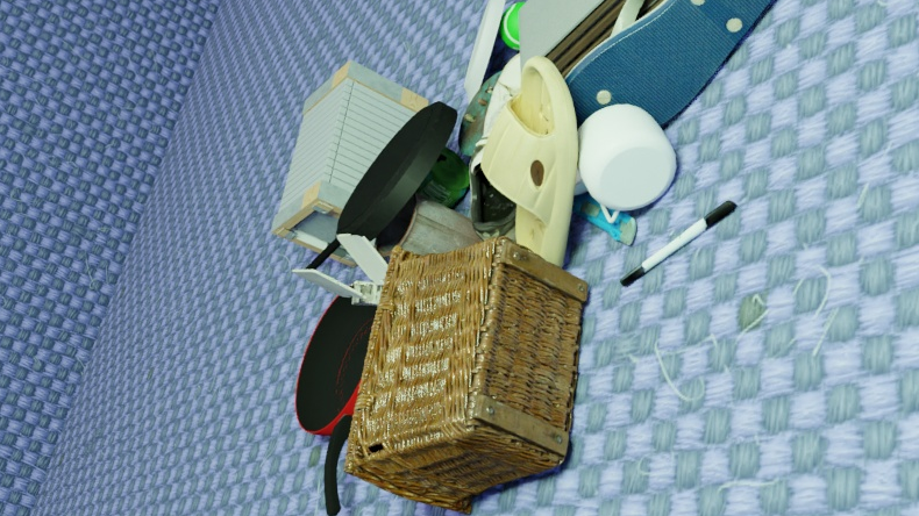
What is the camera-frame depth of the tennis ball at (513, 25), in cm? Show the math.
Edge pixels: (517, 1), (512, 49)
Physical size parallel to the image plane: about 6.3 cm
Apparent size = sqrt((517 - 512)^2 + (49 - 1)^2) = 48 px
Focal length: about 1070 px
Distance from the camera = focal length * physical size / apparent size = 1070 * 6.3 / 48 = 140.4 cm
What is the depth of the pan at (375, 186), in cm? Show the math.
Edge pixels: (434, 102), (316, 269)
Physical size parallel to the image plane: about 26.7 cm
Apparent size = sqrt((434 - 316)^2 + (269 - 102)^2) = 204 px
Distance from the camera = focal length * physical size / apparent size = 1070 * 26.7 / 204 = 140.0 cm
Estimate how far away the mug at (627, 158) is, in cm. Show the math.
Edge pixels: (627, 104), (627, 211)
Physical size parallel to the image plane: about 10.8 cm
Apparent size = 211 - 104 = 107 px
Distance from the camera = focal length * physical size / apparent size = 1070 * 10.8 / 107 = 108.0 cm
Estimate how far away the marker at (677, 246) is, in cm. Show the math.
Edge pixels: (620, 283), (735, 202)
Physical size parallel to the image plane: about 13.3 cm
Apparent size = sqrt((735 - 620)^2 + (283 - 202)^2) = 141 px
Distance from the camera = focal length * physical size / apparent size = 1070 * 13.3 / 141 = 100.9 cm
